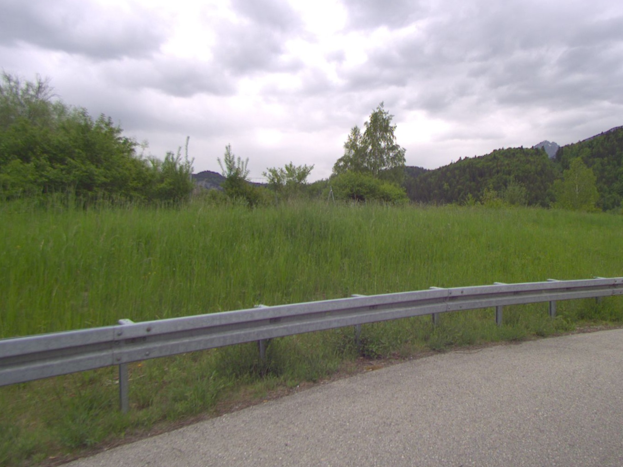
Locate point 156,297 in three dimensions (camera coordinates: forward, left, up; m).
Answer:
(6.59, 2.17, -0.87)

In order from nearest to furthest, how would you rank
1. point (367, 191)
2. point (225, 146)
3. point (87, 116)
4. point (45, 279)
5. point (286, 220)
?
point (45, 279) → point (286, 220) → point (87, 116) → point (225, 146) → point (367, 191)

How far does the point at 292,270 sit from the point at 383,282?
1794 millimetres

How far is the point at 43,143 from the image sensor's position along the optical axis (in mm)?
12706

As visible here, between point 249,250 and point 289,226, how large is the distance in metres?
1.88

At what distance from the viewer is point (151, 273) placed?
6.70m

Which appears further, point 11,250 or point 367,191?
point 367,191

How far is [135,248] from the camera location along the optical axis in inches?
276

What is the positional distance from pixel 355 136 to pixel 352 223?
3588 centimetres

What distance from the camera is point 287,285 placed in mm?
7833

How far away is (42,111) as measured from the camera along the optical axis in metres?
13.4

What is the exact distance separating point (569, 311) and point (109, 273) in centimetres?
741

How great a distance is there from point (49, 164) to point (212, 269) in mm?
7126

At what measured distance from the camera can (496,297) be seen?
6.37m

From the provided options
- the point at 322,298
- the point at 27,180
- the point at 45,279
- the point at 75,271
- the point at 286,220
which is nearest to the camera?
the point at 45,279

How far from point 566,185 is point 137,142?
58.3m

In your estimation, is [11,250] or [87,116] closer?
[11,250]

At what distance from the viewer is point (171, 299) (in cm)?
667

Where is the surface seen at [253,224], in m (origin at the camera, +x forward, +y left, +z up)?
(9.82, 1.23, 0.19)

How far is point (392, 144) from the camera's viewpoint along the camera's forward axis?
44.0 metres

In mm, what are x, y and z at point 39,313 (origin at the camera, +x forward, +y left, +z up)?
(5575, 3177, -901)

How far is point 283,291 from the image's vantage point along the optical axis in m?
7.70

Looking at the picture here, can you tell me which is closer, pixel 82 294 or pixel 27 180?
pixel 82 294
